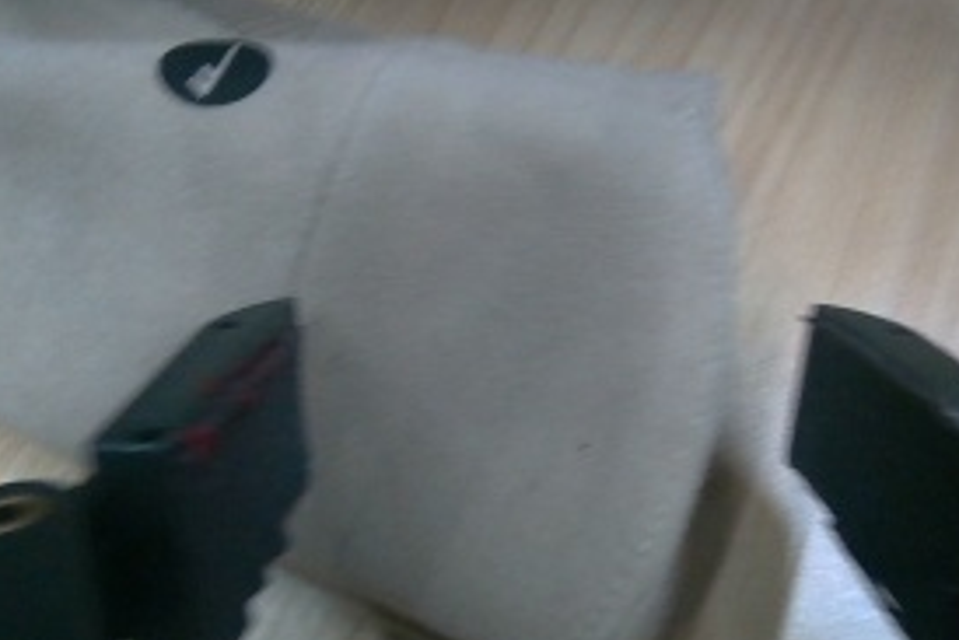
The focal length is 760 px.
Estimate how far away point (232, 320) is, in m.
0.090
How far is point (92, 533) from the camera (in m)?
0.064
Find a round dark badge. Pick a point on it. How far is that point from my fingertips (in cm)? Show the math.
Where the fingertips would meet: pixel (544, 379), depth ≈ 11.4 cm
Round dark badge: pixel (197, 75), depth ≈ 12.0 cm
Forward = object depth - fingertip depth = 12.0 - 11.4 = 0.6 cm
Right of the fingertips ≈ -5.4 cm
Down from the fingertips ≈ -4.8 cm
Straight-line distance = √(forward² + right² + down²) = √(0.6² + (-5.4)² + (-4.8)²) = 7.2 cm
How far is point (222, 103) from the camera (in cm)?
11.8
